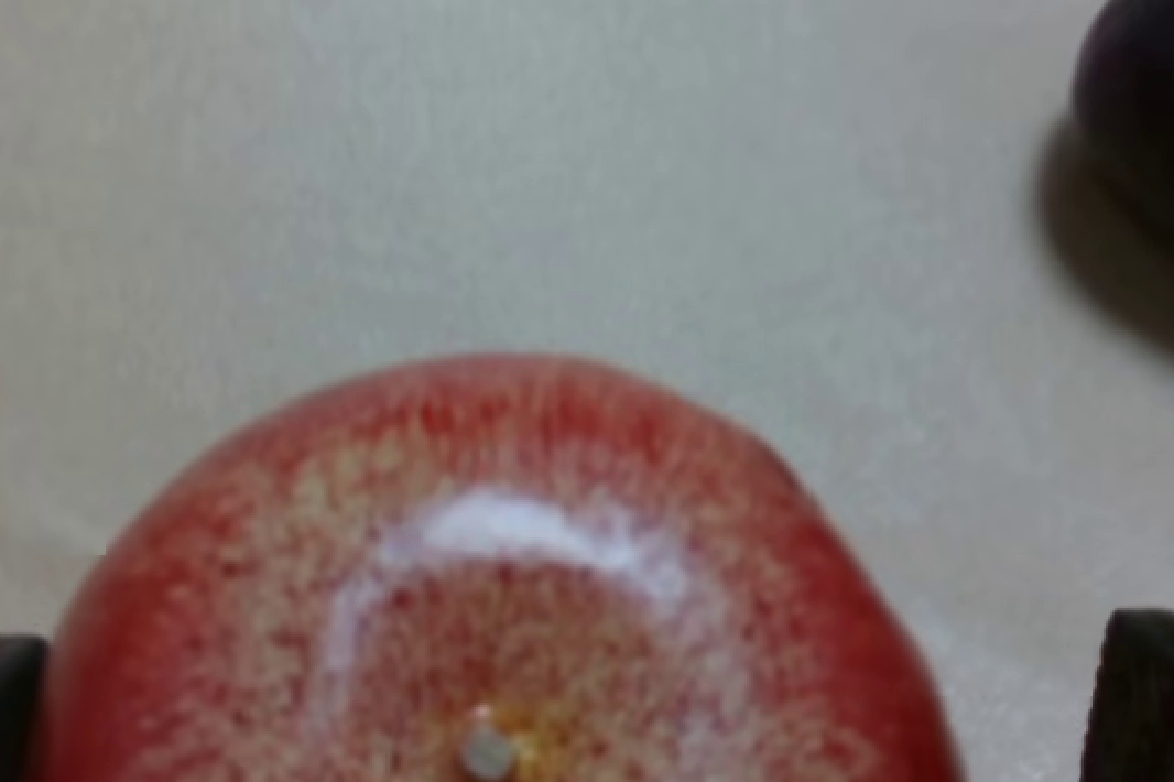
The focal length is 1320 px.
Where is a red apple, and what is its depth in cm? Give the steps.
Position in the image: (487, 631)
Endpoints: (62, 632), (901, 632)
Apparent size = 901 − 62 = 839 px
Real size ≈ 5.9 cm
Distance = focal length × real size ÷ apparent size = 1320 × 5.9 ÷ 839 = 9.3 cm
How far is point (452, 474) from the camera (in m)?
0.09
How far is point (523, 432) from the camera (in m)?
0.09
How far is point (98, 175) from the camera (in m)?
0.18
